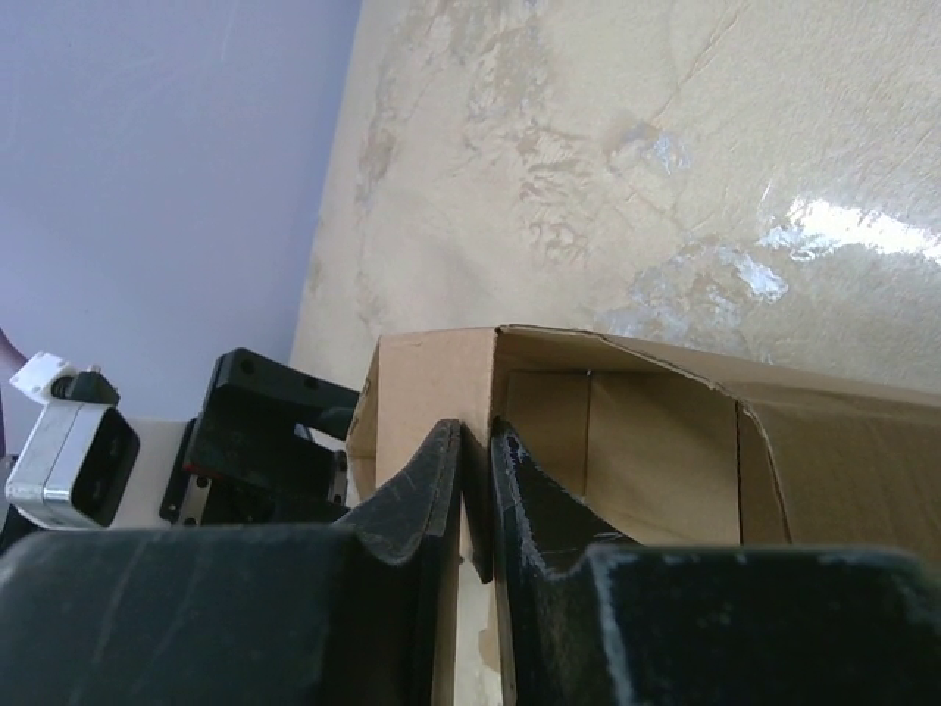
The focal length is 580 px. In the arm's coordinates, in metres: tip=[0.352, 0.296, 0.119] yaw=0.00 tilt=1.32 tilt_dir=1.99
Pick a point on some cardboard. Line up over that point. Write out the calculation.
Cardboard: at (691, 447)
Going straight down, the gripper lands at: (727, 444)
Gap right in the picture ~ -0.017 m
Gap up in the picture ~ -0.001 m
Picture right, in the arm's axes = (cos(yaw), sin(yaw)) = (cos(0.00), sin(0.00)) = (1.000, 0.000)
Picture up, in the arm's axes = (-sin(yaw), cos(yaw)) = (0.000, 1.000)
Move = gap right * picture right + gap up * picture up = -0.017 * (1.000, 0.000) + (-0.001) * (0.000, 1.000) = (-0.017, -0.001) m
Goal = tip + move = (0.352, 0.296) + (-0.017, -0.001) = (0.335, 0.295) m
Distance to move = sqrt((-0.017)**2 + (-0.001)**2) = 0.017 m
Lined up before the move (within 0.02 m)? 0.017 < 0.02, so yes
